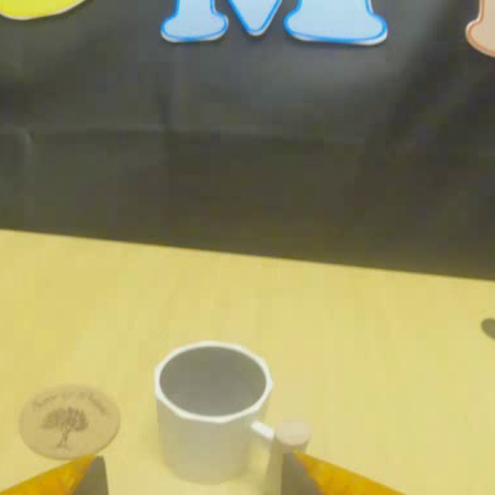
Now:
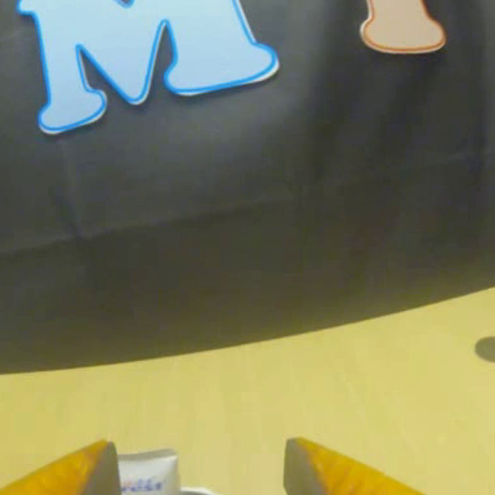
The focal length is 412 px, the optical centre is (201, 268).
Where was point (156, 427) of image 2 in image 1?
[190, 315]
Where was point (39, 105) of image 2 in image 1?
[165, 15]
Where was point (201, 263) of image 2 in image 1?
[269, 184]
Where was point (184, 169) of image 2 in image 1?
[280, 101]
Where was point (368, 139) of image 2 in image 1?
[445, 120]
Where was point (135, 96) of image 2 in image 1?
[255, 28]
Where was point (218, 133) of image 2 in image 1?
[318, 78]
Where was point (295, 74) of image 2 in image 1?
[399, 48]
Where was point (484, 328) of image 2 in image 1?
[494, 310]
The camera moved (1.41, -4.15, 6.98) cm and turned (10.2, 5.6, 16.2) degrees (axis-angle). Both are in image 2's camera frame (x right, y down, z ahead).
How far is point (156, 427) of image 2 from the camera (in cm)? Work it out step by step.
Match in image 1: (190, 315)
Lens distortion: too large to triangulate
Depth by eye ≈ 38.4 cm
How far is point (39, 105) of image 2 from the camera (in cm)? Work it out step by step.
Match in image 1: (165, 15)
Lens distortion: too large to triangulate
Depth by eye ≈ 50.1 cm
